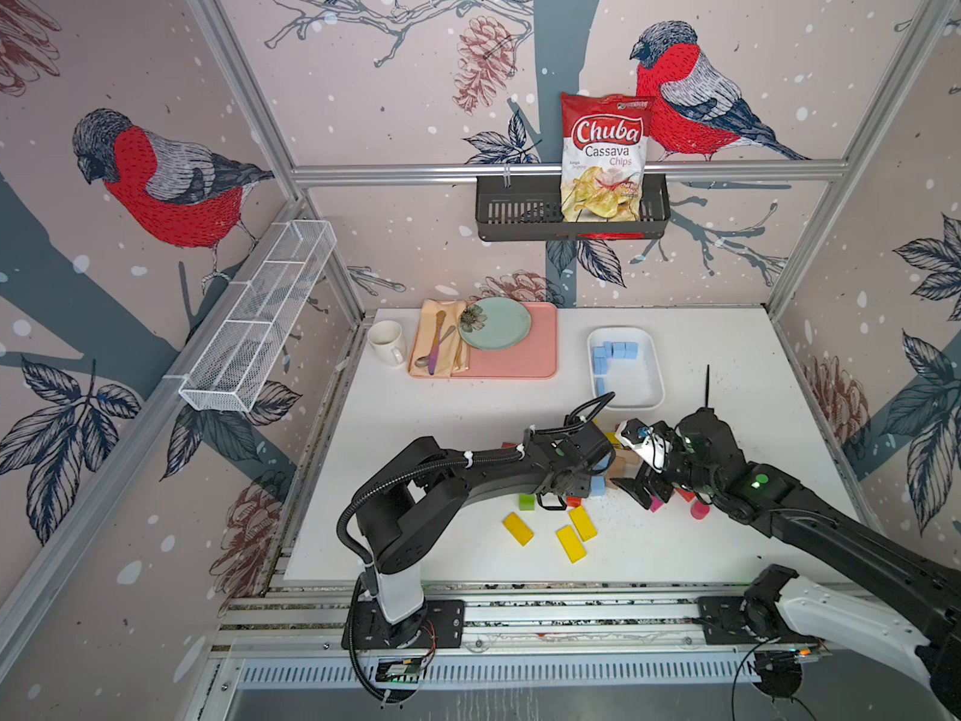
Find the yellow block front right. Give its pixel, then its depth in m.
(587, 530), 0.843 m
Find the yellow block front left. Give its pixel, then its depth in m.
(524, 536), 0.837 m
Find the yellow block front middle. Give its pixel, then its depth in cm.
(573, 548), 82.6 cm
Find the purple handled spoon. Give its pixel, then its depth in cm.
(432, 360), 110.6 cm
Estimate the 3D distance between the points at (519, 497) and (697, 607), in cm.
36.9
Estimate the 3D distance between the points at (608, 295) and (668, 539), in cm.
65.4
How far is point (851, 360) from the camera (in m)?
0.969
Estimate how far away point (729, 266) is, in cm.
117.1
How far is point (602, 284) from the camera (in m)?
1.220
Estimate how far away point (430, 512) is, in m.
0.462
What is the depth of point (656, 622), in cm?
75.8
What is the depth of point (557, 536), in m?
0.840
